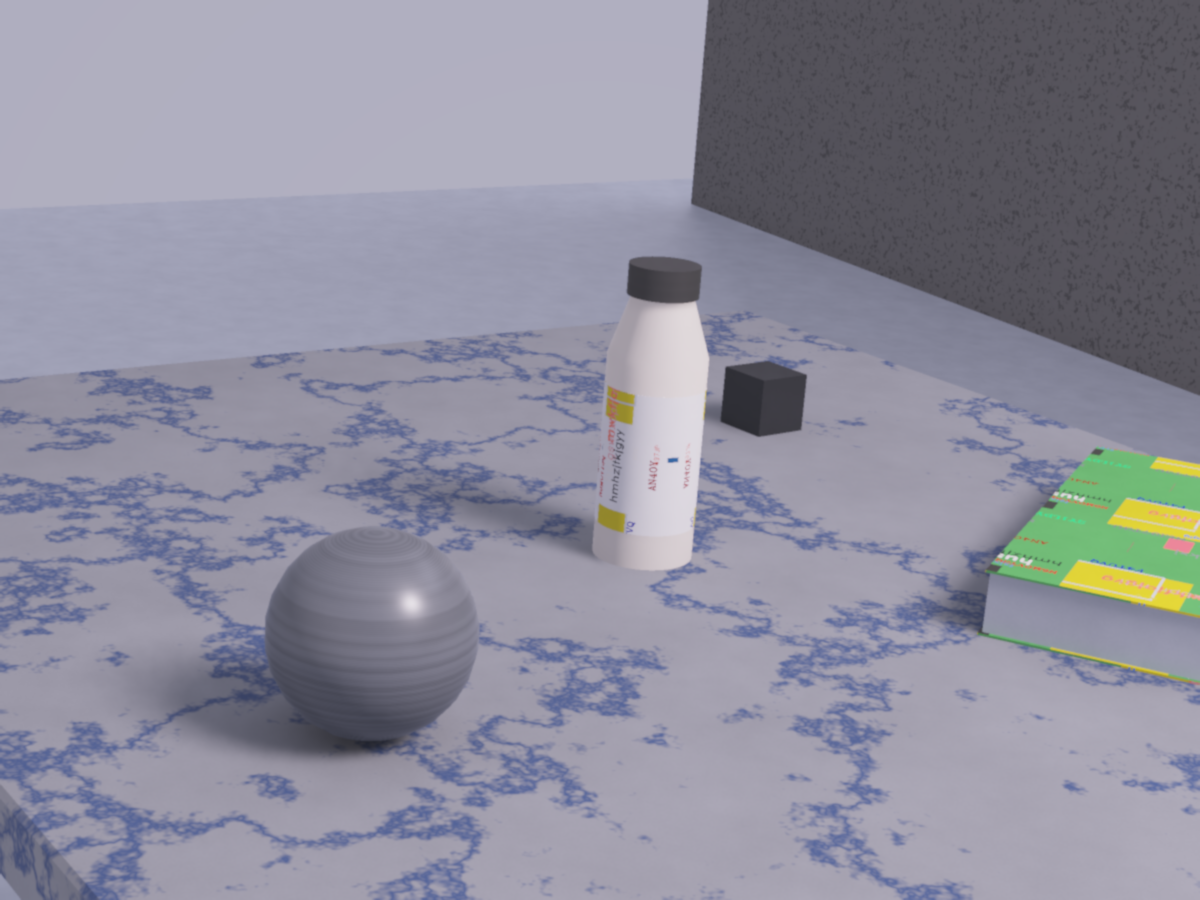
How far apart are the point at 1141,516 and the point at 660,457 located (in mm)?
214

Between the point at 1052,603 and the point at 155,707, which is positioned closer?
the point at 155,707

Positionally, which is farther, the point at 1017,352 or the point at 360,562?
the point at 1017,352

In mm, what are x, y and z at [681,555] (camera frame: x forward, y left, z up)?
(850, -34, -44)

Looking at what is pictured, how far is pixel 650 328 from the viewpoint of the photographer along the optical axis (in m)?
0.82

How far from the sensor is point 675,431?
2.719 feet

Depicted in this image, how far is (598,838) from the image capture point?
2.020ft

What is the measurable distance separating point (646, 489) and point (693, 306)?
7.7cm

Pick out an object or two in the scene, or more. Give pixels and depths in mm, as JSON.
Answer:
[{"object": "ball", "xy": [371, 633], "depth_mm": 631}]

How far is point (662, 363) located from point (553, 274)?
3940 mm

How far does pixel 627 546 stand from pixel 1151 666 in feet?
0.70

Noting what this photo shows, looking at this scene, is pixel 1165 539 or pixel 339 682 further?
pixel 1165 539

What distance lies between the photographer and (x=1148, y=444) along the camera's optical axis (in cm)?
369.2

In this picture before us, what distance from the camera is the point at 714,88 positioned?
221.81 inches

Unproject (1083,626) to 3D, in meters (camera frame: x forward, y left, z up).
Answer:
(0.783, -0.187, -0.068)

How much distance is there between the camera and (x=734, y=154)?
5.57 metres

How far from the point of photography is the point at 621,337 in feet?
2.72

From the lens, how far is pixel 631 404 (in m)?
0.83
